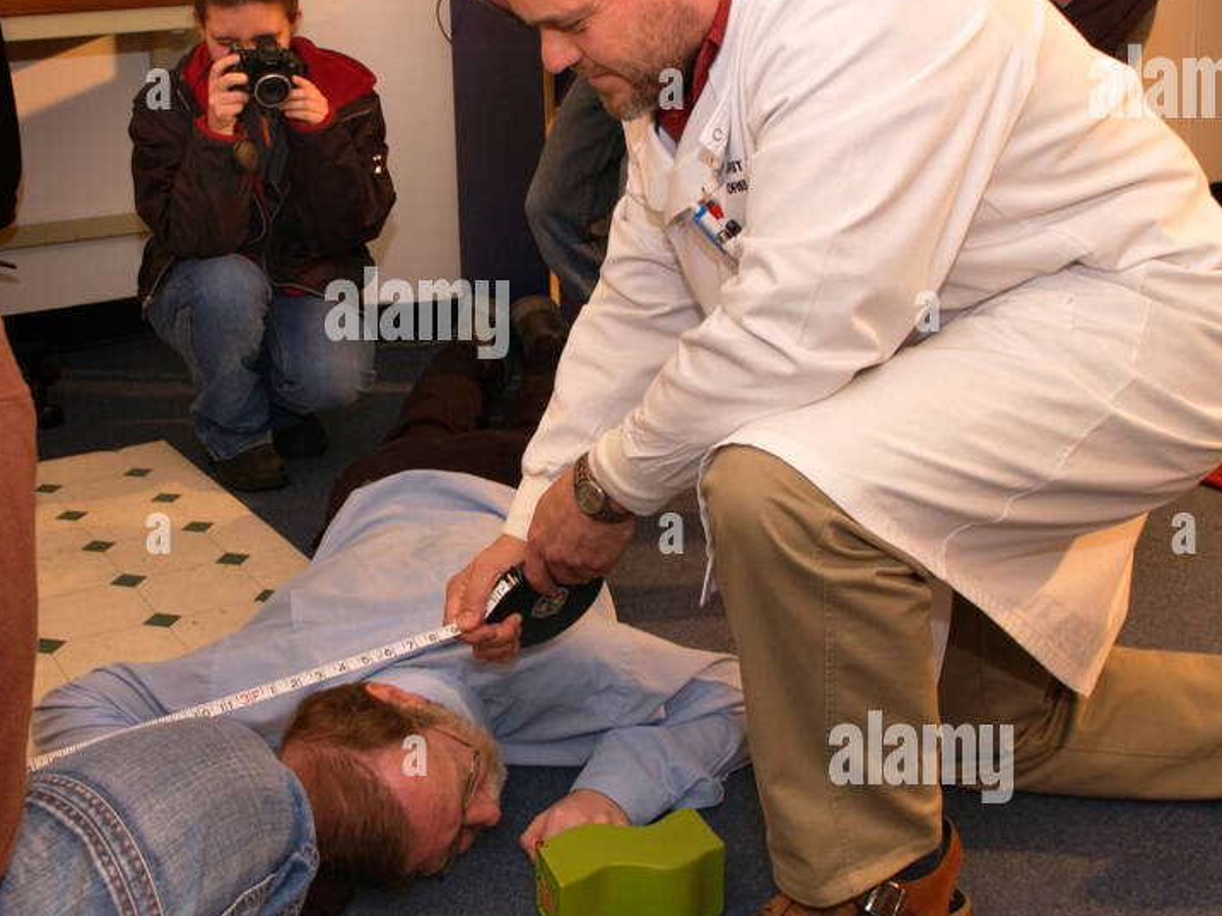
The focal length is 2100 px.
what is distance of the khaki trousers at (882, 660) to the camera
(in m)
Roughly 1.799 meters.

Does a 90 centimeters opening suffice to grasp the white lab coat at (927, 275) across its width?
yes

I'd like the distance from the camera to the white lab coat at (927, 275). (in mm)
It's roughly 1834 millimeters from the lens.

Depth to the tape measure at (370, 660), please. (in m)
2.144 meters or so.

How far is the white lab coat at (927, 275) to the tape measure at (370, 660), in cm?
approx 69.2 centimeters

